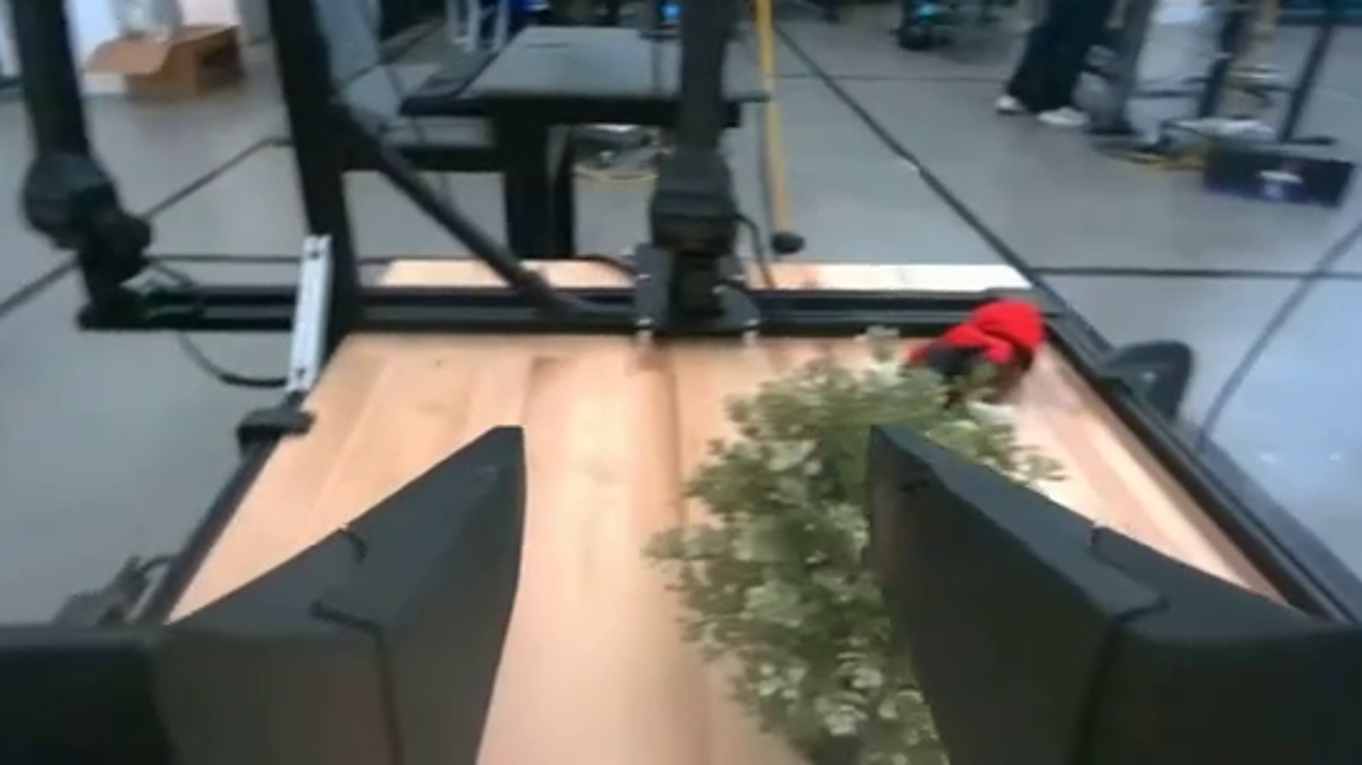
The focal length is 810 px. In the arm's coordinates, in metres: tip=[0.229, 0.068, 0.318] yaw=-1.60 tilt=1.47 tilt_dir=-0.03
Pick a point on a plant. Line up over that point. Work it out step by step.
Plant: at (788, 618)
Spot straight below the gripper: below the image
Gap right in the image ~ 0.056 m
Gap up in the image ~ 0.147 m
Image right, in the arm's axes = (cos(yaw), sin(yaw)) = (cos(-1.60), sin(-1.60)) = (-0.029, -1.000)
Image up, in the arm's axes = (-sin(yaw), cos(yaw)) = (1.000, -0.029)
Move = gap right * image right + gap up * image up = 0.056 * (-0.029, -1.000) + 0.147 * (1.000, -0.029) = (0.145, -0.060) m
Target = tip + move = (0.229, 0.068) + (0.145, -0.060) = (0.374, 0.008) m
Length of the move = sqrt(0.145**2 + (-0.060)**2) = 0.157 m
Already lined up (within 0.02 m)? 0.157 >= 0.02, so no
